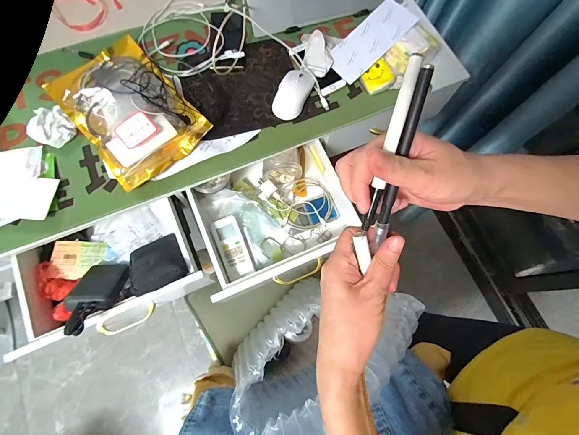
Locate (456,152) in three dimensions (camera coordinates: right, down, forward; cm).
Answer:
(12.3, -4.8, 22.2)

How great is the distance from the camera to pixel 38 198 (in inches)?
20.97

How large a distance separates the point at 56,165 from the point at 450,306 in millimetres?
1458

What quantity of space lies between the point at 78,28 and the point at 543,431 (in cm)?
99.5

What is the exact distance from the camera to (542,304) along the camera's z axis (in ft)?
4.04

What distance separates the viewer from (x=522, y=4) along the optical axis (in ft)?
2.21

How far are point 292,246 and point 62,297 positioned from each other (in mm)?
450

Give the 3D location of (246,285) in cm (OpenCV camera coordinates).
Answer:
(-7.8, 12.3, 54.5)

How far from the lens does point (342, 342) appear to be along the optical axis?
0.747 feet

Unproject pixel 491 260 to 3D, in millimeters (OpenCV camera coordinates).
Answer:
(816, 172, 1214)

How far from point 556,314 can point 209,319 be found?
1346mm

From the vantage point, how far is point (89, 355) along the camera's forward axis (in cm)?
116.0

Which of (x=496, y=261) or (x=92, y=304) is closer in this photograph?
(x=92, y=304)

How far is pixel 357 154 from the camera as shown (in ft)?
0.72

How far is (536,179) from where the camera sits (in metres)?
0.23

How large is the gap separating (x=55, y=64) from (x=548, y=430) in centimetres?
94.5

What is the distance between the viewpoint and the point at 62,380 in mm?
1124

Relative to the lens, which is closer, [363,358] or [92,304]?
[363,358]

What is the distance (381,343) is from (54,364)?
1.29 metres

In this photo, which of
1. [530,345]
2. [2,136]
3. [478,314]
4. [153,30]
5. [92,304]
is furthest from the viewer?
[478,314]

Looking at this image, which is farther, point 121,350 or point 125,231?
point 121,350

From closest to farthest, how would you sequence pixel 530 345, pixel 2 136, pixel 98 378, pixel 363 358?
pixel 363 358 → pixel 530 345 → pixel 2 136 → pixel 98 378

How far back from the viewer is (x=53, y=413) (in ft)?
3.61
